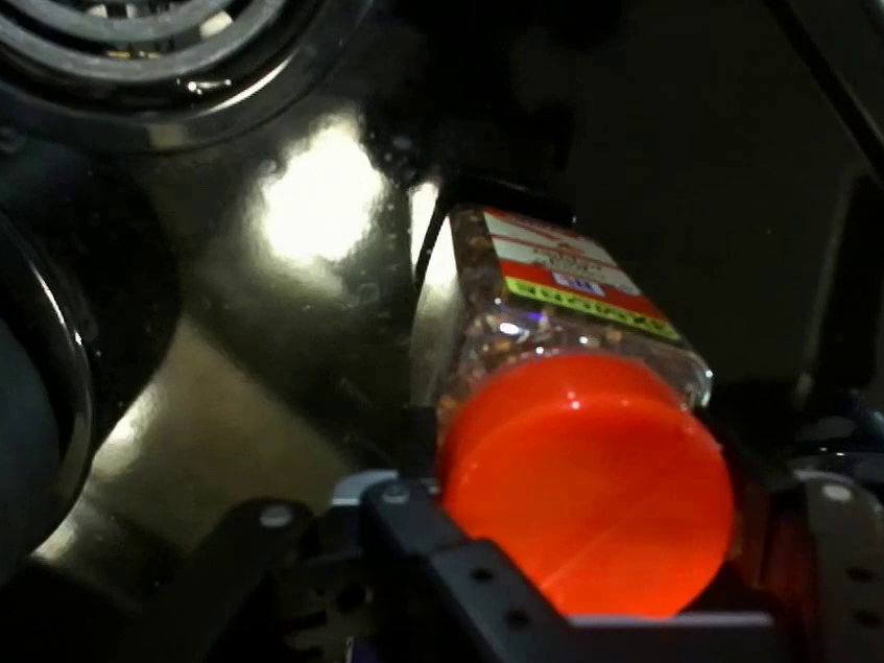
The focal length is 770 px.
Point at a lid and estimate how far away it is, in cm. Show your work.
Position in the image: (580, 460)
Edge pixels: (482, 388), (711, 578)
Size in pixels = √((711 - 482)² + (578 - 388)²) = 298 px
Actual size ≈ 5.7 cm
Depth = focal length × actual size / size in pixels = 770 × 5.7 / 298 = 14.7 cm
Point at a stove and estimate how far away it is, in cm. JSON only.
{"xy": [214, 147], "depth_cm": 27.7}
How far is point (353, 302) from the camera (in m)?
0.306
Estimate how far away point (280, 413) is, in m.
0.328
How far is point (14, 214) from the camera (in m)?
0.285
